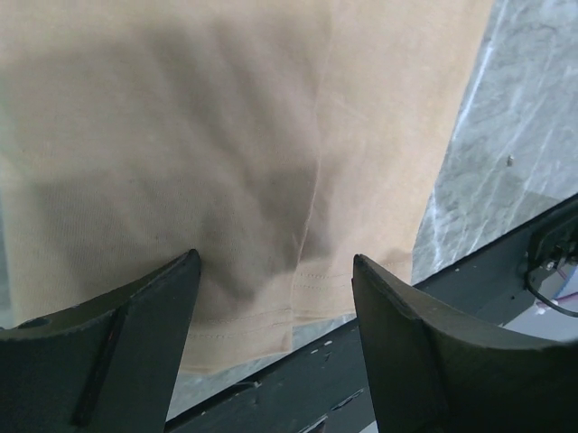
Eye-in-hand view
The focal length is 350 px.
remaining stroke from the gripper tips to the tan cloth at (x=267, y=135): 1.5 in
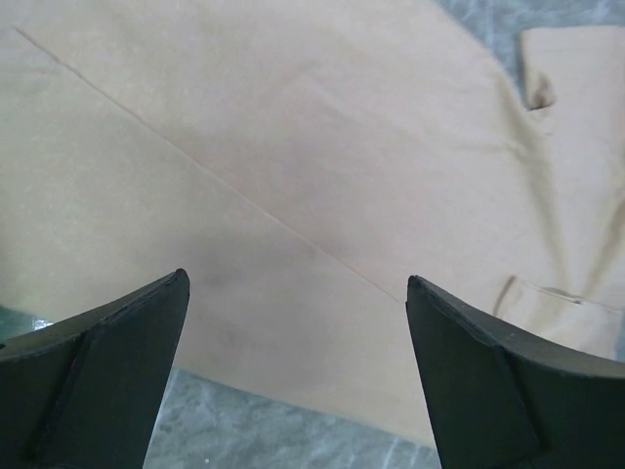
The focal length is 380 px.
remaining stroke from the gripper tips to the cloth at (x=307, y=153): 5.6 in
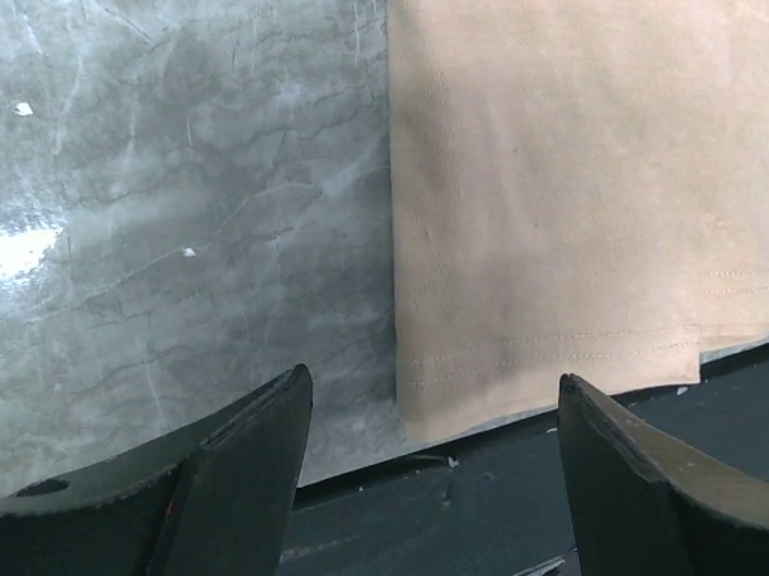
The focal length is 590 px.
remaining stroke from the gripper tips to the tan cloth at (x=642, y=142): 3.3 in
